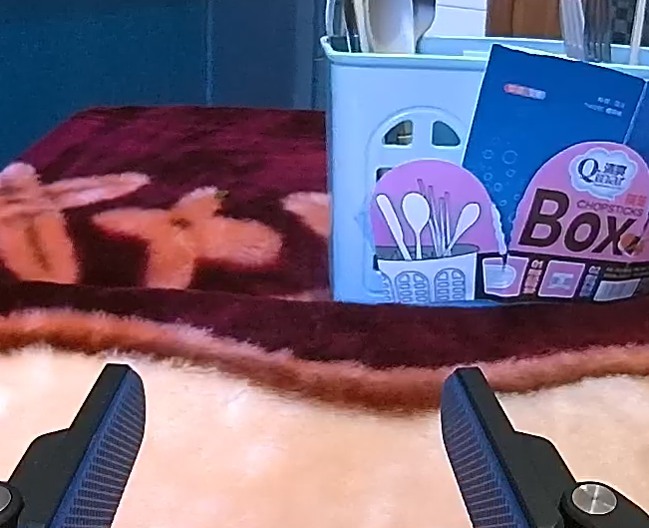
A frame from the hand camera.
Query: Say the depth of the surface at (527, 238).
Result: It's 24.4 cm away.
Query: What's the camera's distance to the surface at (137, 315)?
Result: Roughly 24.6 cm from the viewpoint.
Query: Please report the distance between the lens and the surface at (26, 10).
Result: 61.8 cm, roughly.
Query: Work out how far the surface at (169, 482) is from the camera's viewpoint.
Result: 17.1 cm or so.
Query: What distance is there between the surface at (26, 10) and the surface at (169, 482)?
Result: Somewhere around 65.0 cm.
Query: How far is the surface at (137, 315) to the surface at (380, 113)?
Result: Roughly 12.8 cm in a straight line.
Query: Estimate the camera's range to the surface at (562, 390).
Result: Close to 21.0 cm.
Query: distance from camera to the surface at (380, 113)?
Result: 23.3 cm.
